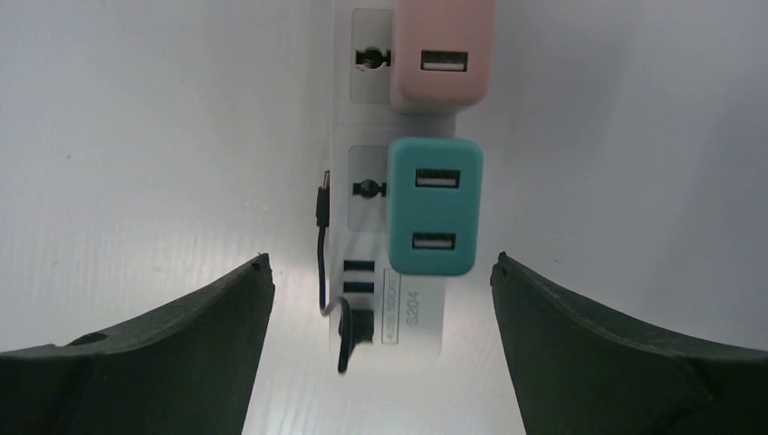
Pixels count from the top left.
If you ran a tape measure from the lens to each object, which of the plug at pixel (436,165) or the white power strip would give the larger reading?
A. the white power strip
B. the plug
A
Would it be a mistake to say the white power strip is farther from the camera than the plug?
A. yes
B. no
B
